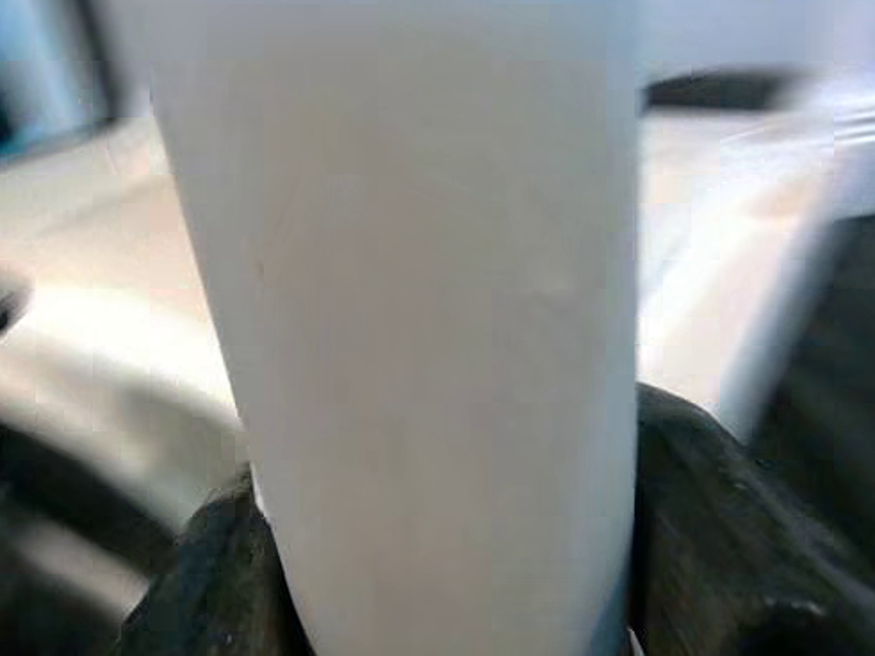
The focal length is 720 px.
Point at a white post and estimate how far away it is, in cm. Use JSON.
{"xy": [442, 257], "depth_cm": 5.3}
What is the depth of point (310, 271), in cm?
5.4
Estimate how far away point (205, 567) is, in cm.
6.4
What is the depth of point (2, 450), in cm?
15.5
